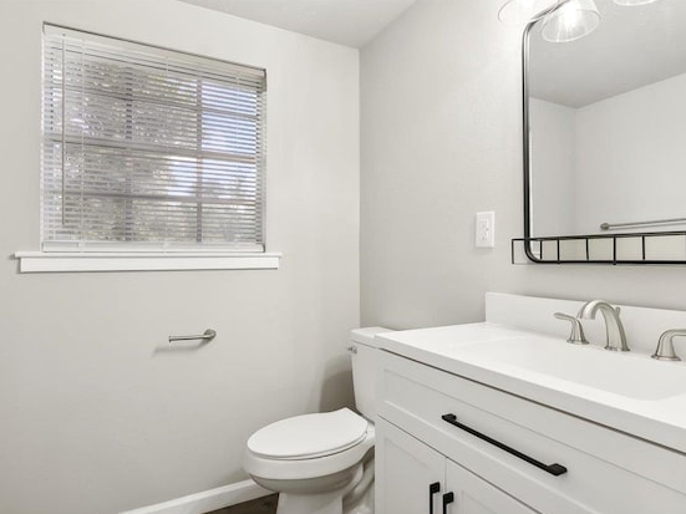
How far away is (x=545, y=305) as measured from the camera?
1.26 m

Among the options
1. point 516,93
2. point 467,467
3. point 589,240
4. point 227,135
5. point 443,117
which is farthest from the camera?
point 227,135

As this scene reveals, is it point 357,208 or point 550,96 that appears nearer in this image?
point 550,96

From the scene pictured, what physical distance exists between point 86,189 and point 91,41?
0.62m

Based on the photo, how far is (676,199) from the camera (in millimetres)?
995

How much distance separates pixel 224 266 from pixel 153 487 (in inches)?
39.0

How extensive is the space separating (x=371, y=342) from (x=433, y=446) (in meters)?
0.84

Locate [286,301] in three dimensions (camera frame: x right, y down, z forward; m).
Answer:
(-0.28, 0.23, 2.14)

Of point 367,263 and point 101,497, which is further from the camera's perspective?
point 367,263

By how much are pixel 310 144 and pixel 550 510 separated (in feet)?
6.15

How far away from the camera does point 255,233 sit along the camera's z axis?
211 centimetres

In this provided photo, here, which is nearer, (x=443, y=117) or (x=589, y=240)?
(x=589, y=240)

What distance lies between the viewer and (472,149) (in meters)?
1.59

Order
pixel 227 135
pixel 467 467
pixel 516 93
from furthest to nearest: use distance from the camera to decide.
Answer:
pixel 227 135 → pixel 516 93 → pixel 467 467

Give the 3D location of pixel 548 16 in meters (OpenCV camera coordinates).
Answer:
(0.63, -0.74, 1.28)

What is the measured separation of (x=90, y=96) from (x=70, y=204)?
456 mm

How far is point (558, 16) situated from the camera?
4.13 ft

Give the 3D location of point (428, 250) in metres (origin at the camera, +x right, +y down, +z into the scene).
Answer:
(0.37, -0.03, 1.81)

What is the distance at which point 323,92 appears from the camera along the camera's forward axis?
224cm

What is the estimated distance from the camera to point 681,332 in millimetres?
903

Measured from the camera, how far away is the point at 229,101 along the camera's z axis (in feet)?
6.74

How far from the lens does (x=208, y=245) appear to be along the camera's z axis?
200cm

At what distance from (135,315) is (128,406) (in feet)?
1.25
